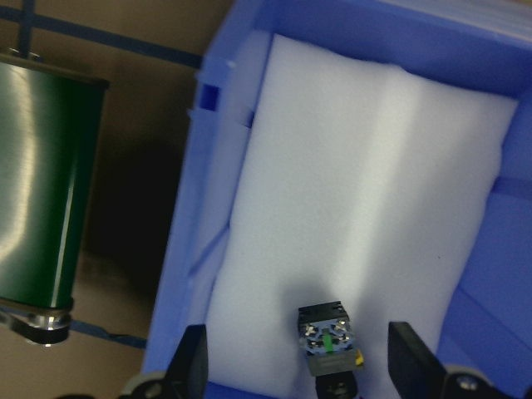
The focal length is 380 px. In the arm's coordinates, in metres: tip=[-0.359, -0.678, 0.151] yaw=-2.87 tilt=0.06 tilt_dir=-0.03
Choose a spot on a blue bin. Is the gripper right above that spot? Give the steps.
Blue bin: at (483, 56)
Where the gripper would land: (294, 261)
Error right in the image ≈ 0.122 m
Error up in the image ≈ 0.141 m
Image right, in the arm's axes = (cos(yaw), sin(yaw)) = (cos(-2.87), sin(-2.87)) = (-0.963, -0.268)
Image up, in the arm's axes = (-sin(yaw), cos(yaw)) = (0.268, -0.963)
Move = error right · image right + error up · image up = 0.122 · (-0.963, -0.268) + 0.141 · (0.268, -0.963) = (-0.080, -0.168) m
Goal = tip + move = (-0.359, -0.678) + (-0.080, -0.168) = (-0.439, -0.846) m
Length of the move = √((-0.080)² + (-0.168)²) = 0.186 m
Lined up (within 0.02 m)? 0.186 ≥ 0.02, so no
